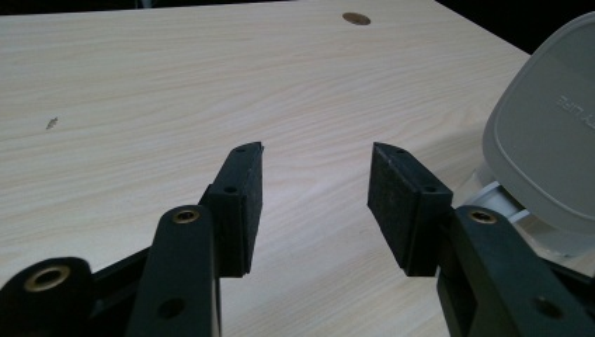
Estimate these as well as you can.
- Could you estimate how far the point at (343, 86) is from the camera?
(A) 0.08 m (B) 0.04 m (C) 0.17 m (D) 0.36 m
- (D)
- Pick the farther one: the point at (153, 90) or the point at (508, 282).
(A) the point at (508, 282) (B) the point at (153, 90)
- (B)
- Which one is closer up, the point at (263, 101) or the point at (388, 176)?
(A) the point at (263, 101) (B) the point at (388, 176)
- (B)
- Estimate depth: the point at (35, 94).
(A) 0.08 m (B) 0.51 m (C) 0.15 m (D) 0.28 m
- (D)
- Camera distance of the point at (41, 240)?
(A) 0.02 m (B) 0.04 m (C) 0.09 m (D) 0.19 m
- (D)
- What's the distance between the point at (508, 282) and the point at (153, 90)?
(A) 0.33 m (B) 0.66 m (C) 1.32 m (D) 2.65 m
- (A)
